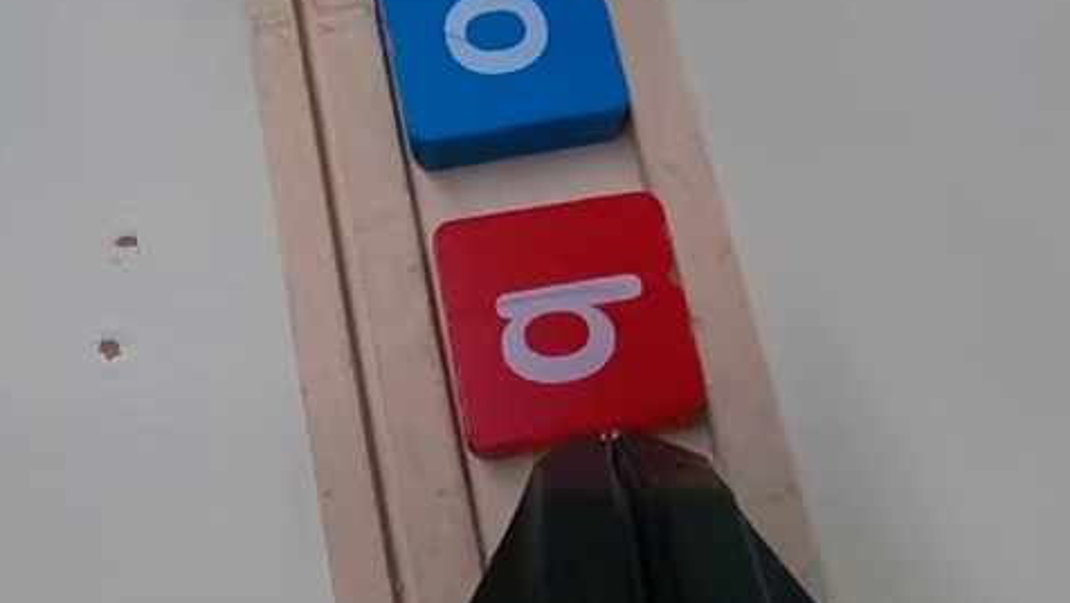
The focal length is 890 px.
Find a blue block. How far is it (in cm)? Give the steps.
Pixel: (500, 30)
Edges: (395, 64), (609, 23)
Size in the image = sqrt((609 - 395)**2 + (64 - 23)**2) = 218 px
Real size ~ 3.0 cm
Depth = focal length * real size / size in the image = 890 * 3.0 / 218 = 12.2 cm
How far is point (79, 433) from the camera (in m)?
0.127
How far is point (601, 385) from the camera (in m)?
0.103
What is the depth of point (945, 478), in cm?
12.8
